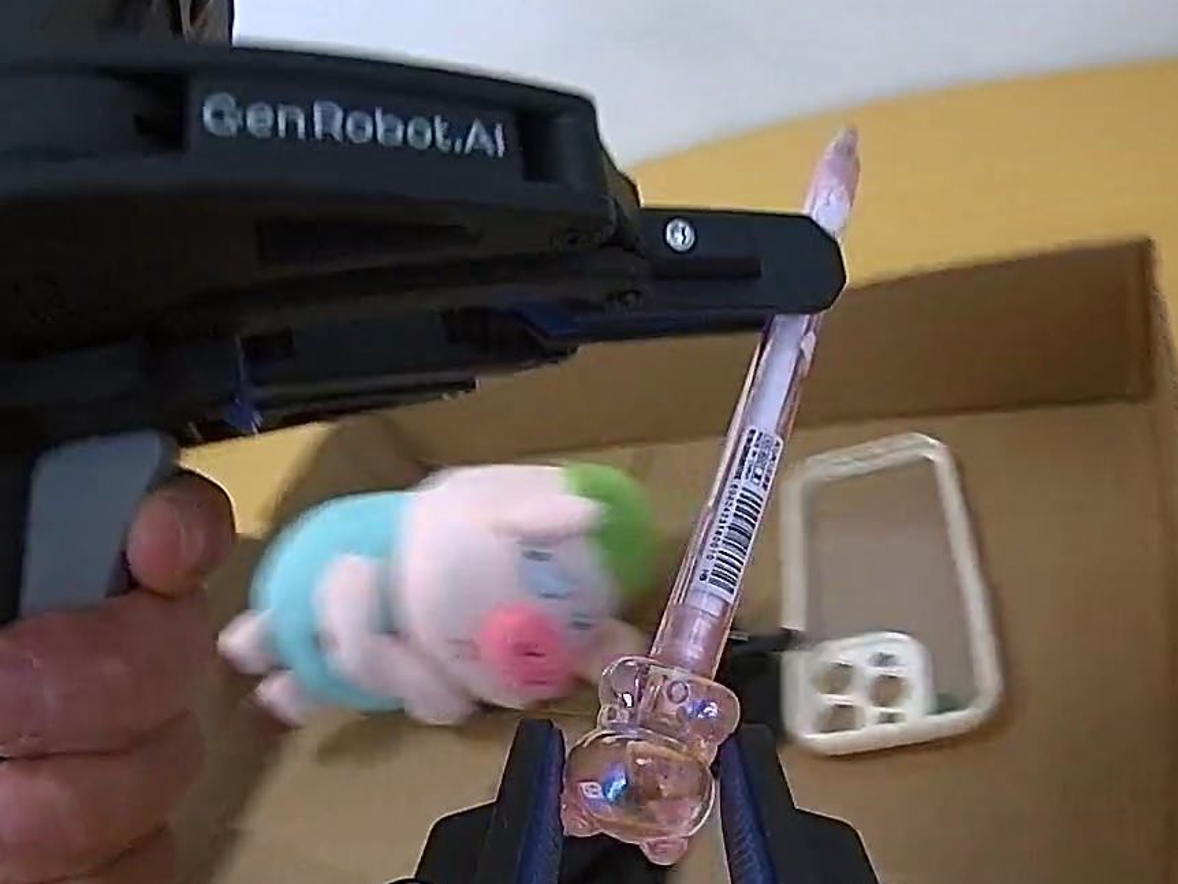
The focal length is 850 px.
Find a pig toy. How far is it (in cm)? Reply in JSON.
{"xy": [481, 584], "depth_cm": 30.0}
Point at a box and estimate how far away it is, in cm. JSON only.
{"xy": [1066, 831], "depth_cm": 22.2}
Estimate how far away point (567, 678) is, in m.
0.306
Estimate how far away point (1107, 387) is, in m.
0.328
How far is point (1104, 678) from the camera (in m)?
0.249
